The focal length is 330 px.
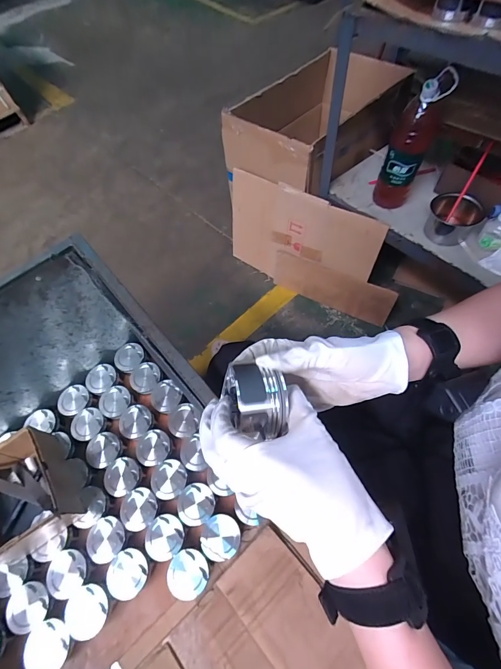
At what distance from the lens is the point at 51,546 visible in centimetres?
64.1

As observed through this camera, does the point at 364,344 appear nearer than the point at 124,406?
Yes

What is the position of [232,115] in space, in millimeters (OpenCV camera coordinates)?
(-56, -681, 1033)

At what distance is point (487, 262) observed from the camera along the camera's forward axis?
0.868 metres

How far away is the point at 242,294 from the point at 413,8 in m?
0.933

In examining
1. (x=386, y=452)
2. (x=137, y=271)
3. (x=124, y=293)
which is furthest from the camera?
(x=137, y=271)

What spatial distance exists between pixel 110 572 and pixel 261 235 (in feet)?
3.580

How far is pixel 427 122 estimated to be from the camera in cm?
81.0

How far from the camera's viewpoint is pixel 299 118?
52.70 inches

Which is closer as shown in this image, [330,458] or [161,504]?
[330,458]

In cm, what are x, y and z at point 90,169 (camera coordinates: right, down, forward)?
(-83.3, -86.0, 172.1)

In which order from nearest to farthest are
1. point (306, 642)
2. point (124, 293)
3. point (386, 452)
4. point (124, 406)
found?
point (386, 452) → point (124, 293) → point (306, 642) → point (124, 406)

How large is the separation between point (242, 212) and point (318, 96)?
1.899ft

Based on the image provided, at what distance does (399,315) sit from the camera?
124.2cm

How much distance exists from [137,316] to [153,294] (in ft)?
2.894

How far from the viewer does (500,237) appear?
85.1 centimetres

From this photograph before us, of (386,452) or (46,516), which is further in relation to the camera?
(46,516)

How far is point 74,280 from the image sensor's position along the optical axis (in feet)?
2.049

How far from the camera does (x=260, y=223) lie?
1.219 m

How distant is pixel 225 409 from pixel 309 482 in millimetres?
86

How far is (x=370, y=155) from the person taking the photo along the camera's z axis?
3.735 ft

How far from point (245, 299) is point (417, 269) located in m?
0.671

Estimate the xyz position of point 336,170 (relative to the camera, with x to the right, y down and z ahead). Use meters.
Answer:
(0.293, -0.560, 1.134)
